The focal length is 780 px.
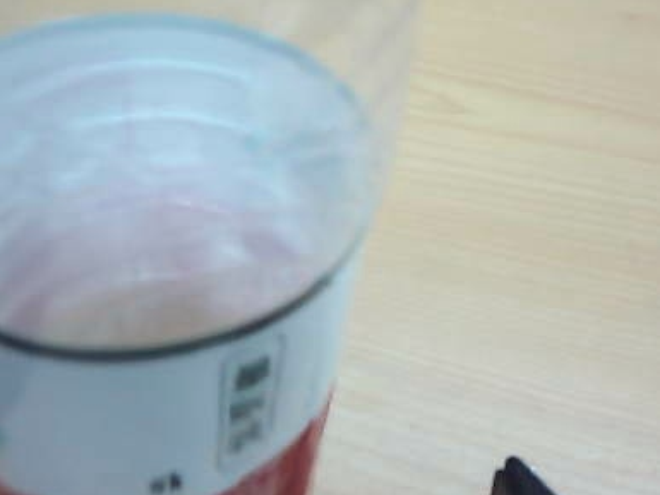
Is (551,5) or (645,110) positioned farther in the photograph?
(551,5)

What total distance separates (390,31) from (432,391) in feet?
0.655

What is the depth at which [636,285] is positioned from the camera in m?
0.275

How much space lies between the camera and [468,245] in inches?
10.95

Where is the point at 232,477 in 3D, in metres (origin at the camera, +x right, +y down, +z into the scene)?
(-0.013, 0.031, 0.107)

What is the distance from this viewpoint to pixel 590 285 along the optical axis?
10.71 inches

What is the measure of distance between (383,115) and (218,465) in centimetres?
23.9

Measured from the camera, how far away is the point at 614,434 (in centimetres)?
23.3

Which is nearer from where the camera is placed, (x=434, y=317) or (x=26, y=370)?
(x=26, y=370)

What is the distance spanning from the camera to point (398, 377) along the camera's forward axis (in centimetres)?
23.7

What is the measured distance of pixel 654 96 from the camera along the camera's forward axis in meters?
0.357

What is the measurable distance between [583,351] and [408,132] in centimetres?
11.3

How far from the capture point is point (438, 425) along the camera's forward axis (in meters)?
0.227

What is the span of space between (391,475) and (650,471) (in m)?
0.072

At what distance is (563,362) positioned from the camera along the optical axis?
248mm

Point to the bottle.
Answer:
(138, 290)

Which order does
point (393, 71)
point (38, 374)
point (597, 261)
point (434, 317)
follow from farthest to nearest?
point (393, 71) > point (597, 261) > point (434, 317) > point (38, 374)

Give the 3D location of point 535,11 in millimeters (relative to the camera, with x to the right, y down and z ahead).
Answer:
(106, -122, 400)
